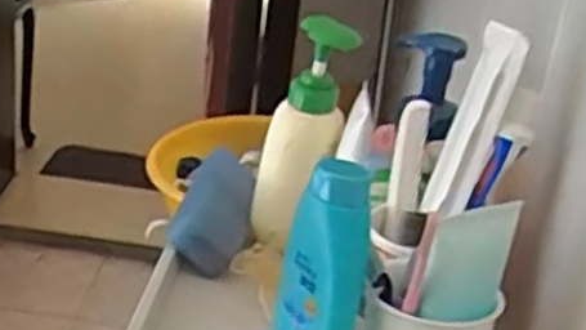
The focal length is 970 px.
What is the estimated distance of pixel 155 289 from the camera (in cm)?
83.3

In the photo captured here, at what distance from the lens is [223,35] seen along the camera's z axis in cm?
151.4

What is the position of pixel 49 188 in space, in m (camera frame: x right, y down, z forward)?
(-0.698, 0.067, 2.750)

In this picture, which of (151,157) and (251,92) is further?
(251,92)

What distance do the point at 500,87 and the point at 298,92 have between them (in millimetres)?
176

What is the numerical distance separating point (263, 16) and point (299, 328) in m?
1.77

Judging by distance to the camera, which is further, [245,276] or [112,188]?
[112,188]

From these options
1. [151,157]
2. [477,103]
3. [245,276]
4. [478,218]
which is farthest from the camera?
[151,157]

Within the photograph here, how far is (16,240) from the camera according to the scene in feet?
8.01

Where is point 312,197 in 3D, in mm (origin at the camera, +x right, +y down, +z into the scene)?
(10, 18, 526)

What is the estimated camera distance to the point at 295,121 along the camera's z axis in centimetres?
72.9

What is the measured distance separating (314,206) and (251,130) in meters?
0.87

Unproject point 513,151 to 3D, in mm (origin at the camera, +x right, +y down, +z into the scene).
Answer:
(133, -8, 606)

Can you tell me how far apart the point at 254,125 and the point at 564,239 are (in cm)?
84.4

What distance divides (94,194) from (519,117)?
2155 millimetres

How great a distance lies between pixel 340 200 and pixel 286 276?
0.07m

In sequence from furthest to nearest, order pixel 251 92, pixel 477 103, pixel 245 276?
pixel 251 92, pixel 245 276, pixel 477 103

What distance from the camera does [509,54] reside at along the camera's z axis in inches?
23.06

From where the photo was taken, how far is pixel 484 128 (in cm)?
61.4

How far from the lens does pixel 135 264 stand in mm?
2127

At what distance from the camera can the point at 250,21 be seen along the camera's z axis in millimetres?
2309

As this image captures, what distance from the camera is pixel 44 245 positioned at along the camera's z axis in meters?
2.37

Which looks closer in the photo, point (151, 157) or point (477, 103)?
point (477, 103)
